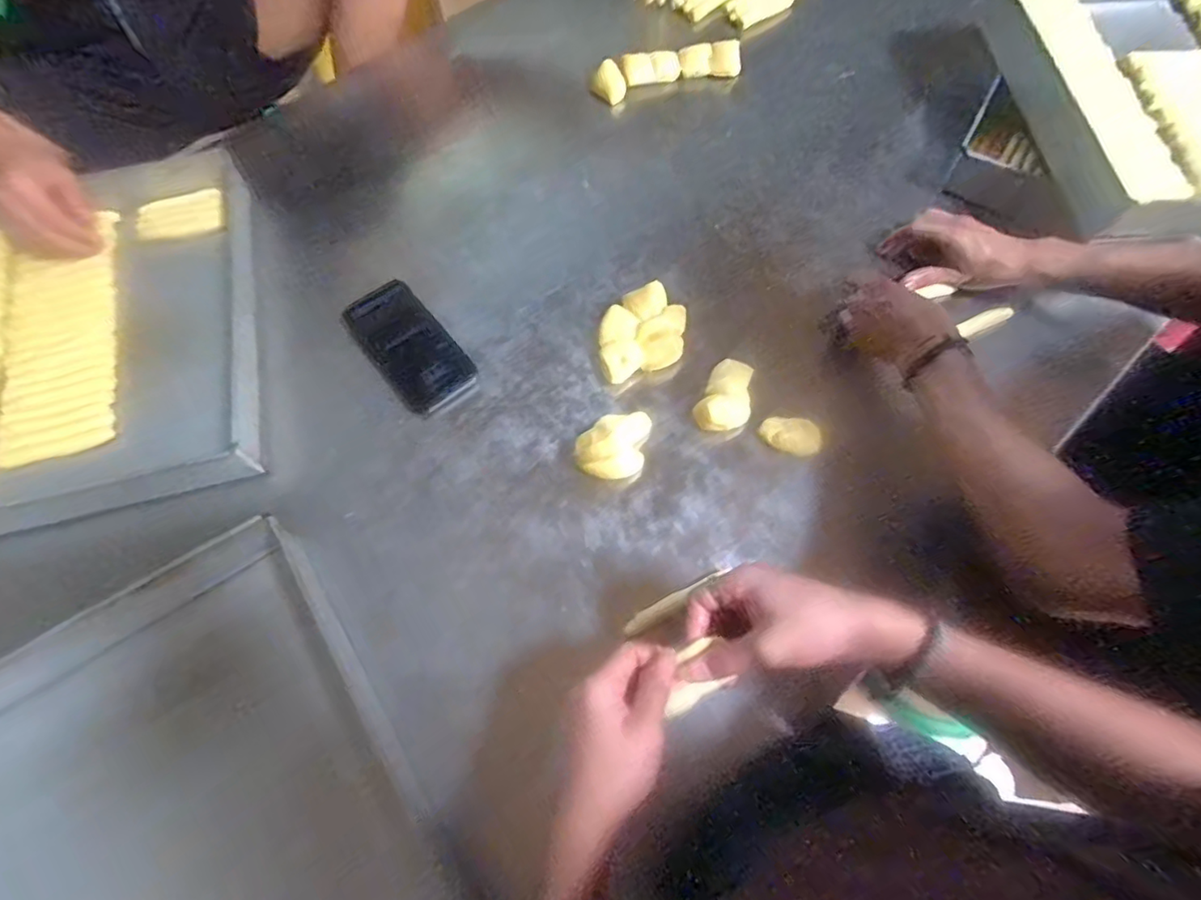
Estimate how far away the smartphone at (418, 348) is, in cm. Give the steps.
Edge pixels: (369, 292), (454, 400)
True span across the line of sight ≈ 14.9 cm
Span in pixels = √((454 − 369)² + (400 − 292)²) = 137 px
Focal length ≈ 580 px
Depth = focal length × true span / span in pixels = 580 × 14.9 / 137 = 63.1 cm
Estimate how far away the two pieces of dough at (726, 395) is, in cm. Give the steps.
Edge pixels: (724, 359), (724, 432)
True span across the line of sight ≈ 7.7 cm
Span in pixels = 432 − 359 = 73 px
Depth = focal length × true span / span in pixels = 580 × 7.7 / 73 = 61.2 cm
